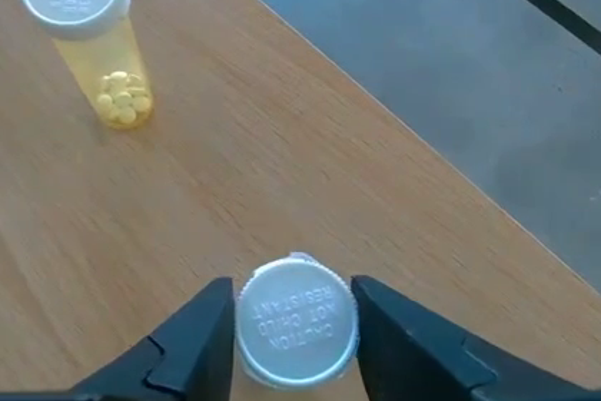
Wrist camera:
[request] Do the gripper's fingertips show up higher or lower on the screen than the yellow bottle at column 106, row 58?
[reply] In the frame, the gripper's fingertips appear lower than the yellow bottle at column 106, row 58.
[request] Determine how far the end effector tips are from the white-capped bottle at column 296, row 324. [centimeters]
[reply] I'd put it at 1.3 centimeters.
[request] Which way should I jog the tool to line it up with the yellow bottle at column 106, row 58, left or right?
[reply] Pretty sure it's left.
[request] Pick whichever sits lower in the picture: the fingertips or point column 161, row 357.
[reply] Point column 161, row 357 is lower in the picture.
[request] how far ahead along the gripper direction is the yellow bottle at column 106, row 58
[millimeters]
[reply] I'd say 57 millimeters.
